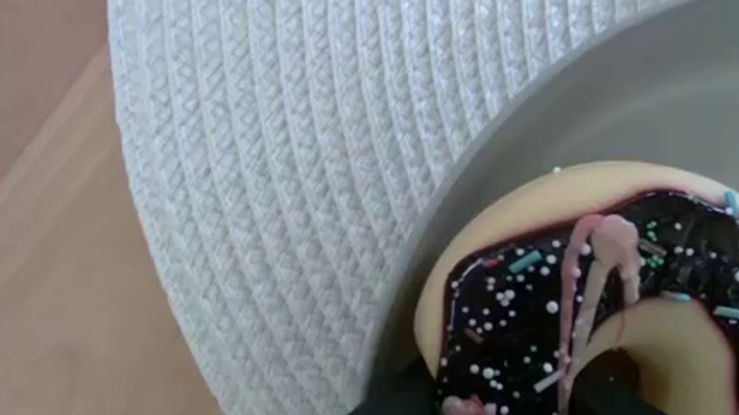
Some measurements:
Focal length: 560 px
Q: lateral offset of the chocolate donut seen at (628, 366) from the end effector's fingertips. Use a full sentence. The arm's lateral step to align the jaws with the chocolate donut seen at (628, 366) is 0.027 m right.
